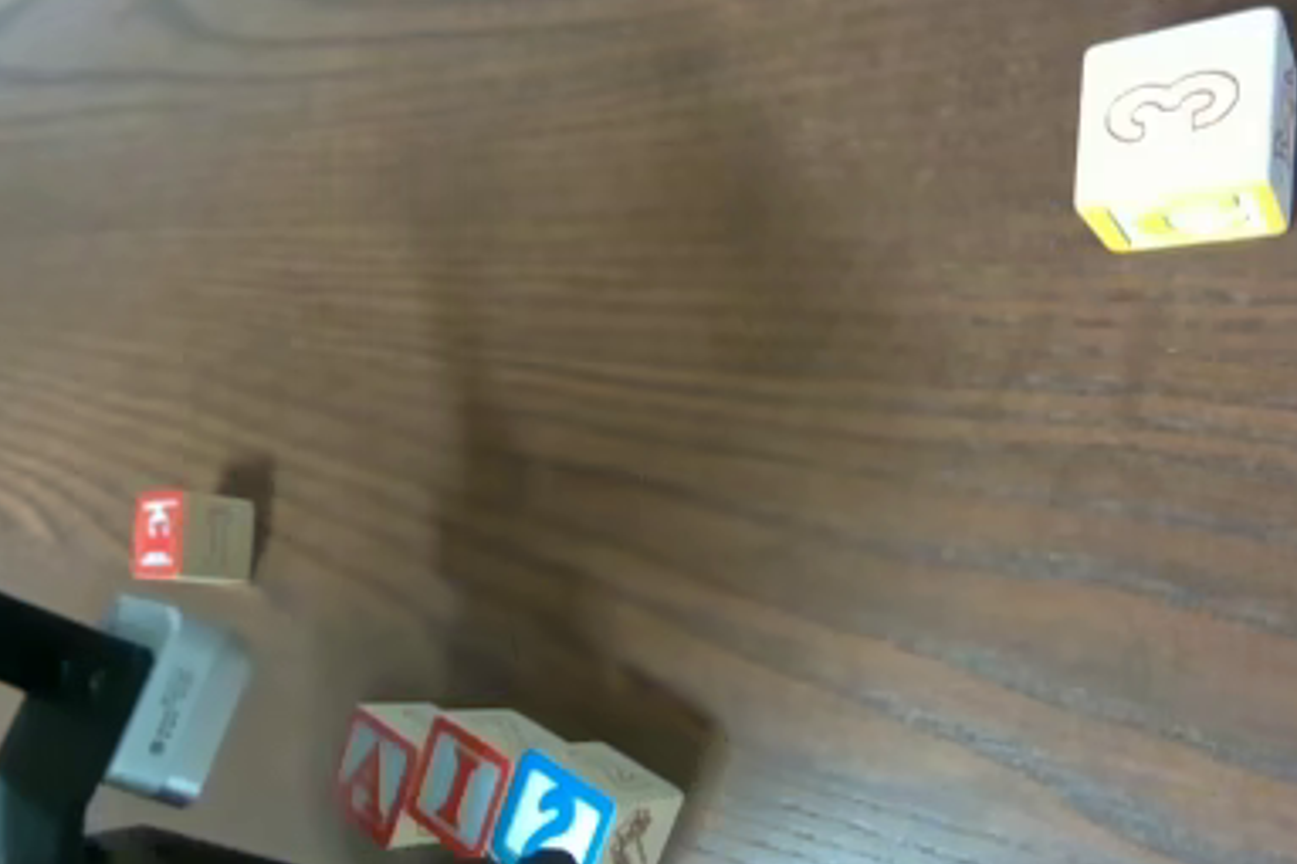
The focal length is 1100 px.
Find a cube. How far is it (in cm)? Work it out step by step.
Location: (1190, 86)
Opposite edges: (1172, 29), (1198, 241)
Span in pixels = √((1198 − 1172)² + (241 − 29)²) = 214 px
Actual span ≈ 3.8 cm
Distance = focal length × actual span ÷ span in pixels = 1100 × 3.8 ÷ 214 = 19.5 cm
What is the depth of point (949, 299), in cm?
24.0
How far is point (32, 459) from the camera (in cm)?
51.4
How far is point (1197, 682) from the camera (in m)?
0.202
